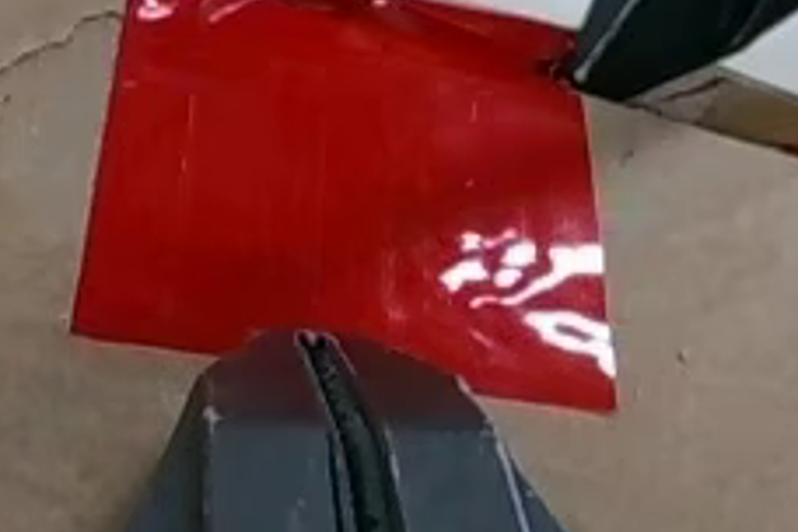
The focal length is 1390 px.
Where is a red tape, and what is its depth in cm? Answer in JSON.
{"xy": [341, 152], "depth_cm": 12.2}
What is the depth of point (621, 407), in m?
0.11
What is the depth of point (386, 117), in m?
0.12
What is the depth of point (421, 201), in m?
0.12
